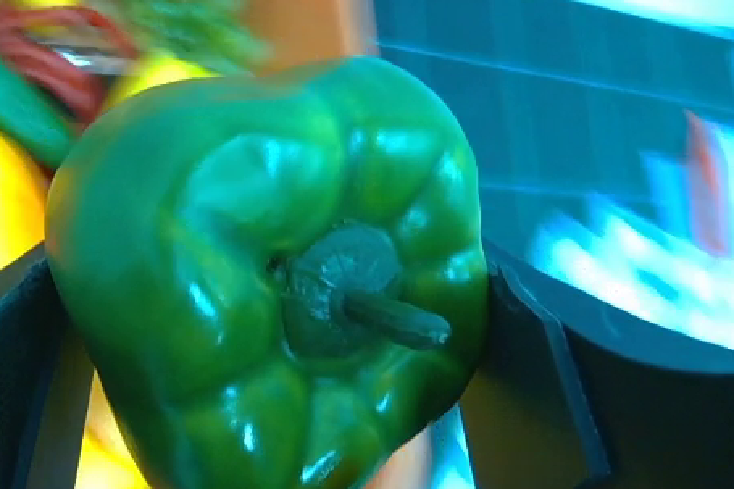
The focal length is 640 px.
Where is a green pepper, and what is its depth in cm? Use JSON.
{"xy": [265, 244], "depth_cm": 8.9}
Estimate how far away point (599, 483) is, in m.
0.074
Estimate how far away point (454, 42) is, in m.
0.528
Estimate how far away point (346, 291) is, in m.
0.095
